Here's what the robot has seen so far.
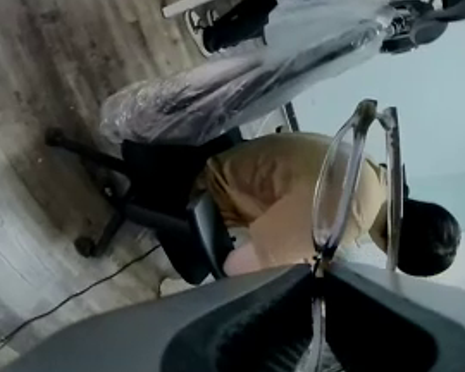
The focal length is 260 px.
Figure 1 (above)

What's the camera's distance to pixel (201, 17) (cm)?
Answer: 151
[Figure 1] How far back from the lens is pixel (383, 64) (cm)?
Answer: 195
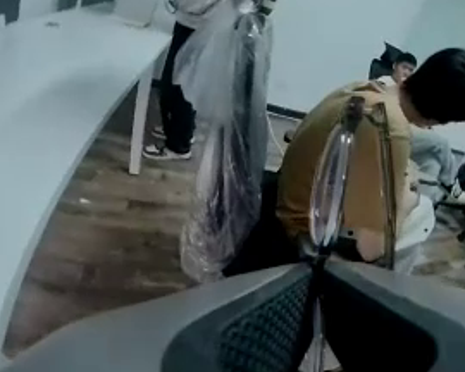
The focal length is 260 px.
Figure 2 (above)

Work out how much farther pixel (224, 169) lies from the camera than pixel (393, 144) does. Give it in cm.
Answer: 11
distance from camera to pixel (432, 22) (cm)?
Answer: 198
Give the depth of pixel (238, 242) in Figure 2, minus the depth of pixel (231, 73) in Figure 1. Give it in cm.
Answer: 16
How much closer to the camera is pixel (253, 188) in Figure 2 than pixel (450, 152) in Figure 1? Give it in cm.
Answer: 159
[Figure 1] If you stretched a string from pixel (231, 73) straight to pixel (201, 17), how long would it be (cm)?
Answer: 133
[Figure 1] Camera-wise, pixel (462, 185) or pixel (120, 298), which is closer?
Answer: pixel (120, 298)
